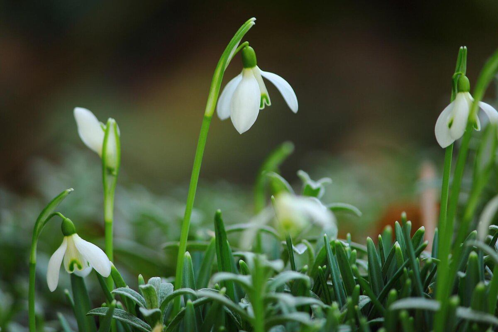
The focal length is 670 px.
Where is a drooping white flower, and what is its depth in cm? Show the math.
Pixel: (251, 94)
Opposite edges: (221, 119), (274, 74)
Size in the image = sqrt((274 - 221)^2 + (119 - 74)^2) = 70 px
Actual size ≈ 2.4 cm
Distance = focal length * actual size / size in the image = 670 * 2.4 / 70 = 23.0 cm
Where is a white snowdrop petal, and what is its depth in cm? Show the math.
Pixel: (245, 102)
Opposite edges: (241, 133), (250, 69)
Size in the image = sqrt((250 - 241)^2 + (133 - 69)^2) = 65 px
Actual size ≈ 2.2 cm
Distance = focal length * actual size / size in the image = 670 * 2.2 / 65 = 22.7 cm
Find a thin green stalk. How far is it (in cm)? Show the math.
Pixel: (201, 147)
Opposite edges: (173, 312), (249, 20)
Size in the image = sqrt((249 - 173)^2 + (312 - 20)^2) = 302 px
Actual size ≈ 10.3 cm
Distance = focal length * actual size / size in the image = 670 * 10.3 / 302 = 22.9 cm
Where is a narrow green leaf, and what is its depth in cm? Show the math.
Pixel: (224, 256)
Opposite edges: (216, 211), (234, 301)
Size in the image = sqrt((234 - 216)^2 + (301 - 211)^2) = 92 px
Actual size ≈ 3.3 cm
Distance = focal length * actual size / size in the image = 670 * 3.3 / 92 = 24.0 cm
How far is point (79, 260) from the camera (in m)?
0.228
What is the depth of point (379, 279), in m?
0.240
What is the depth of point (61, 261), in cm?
22.5
